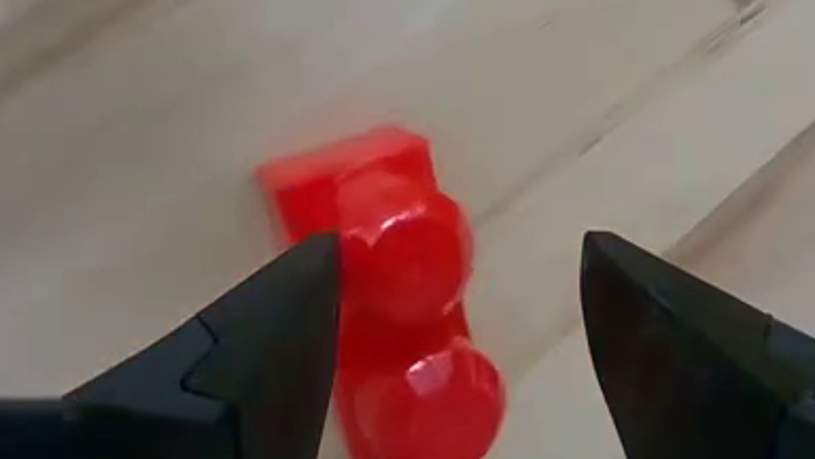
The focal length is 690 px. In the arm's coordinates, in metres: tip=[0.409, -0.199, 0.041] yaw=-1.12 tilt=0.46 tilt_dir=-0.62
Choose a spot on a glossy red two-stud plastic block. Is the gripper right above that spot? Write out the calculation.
Glossy red two-stud plastic block: at (395, 298)
Going straight down, the gripper lands at: (446, 252)
Gap right in the image ≈ -0.010 m
Gap up in the image ≈ -0.007 m
Image right, in the arm's axes = (cos(yaw), sin(yaw)) = (cos(-1.12), sin(-1.12)) = (0.436, -0.900)
Image up, in the arm's axes = (-sin(yaw), cos(yaw)) = (0.900, 0.436)
Move = gap right × image right + gap up × image up = -0.010 × (0.436, -0.900) + (-0.007) × (0.900, 0.436) = (-0.011, 0.006) m
Target = tip + move = (0.409, -0.199) + (-0.011, 0.006) = (0.398, -0.193) m
Distance to move = √((-0.011)² + 0.006²) = 0.013 m
Lined up (within 0.02 m)? 0.013 < 0.02, so yes
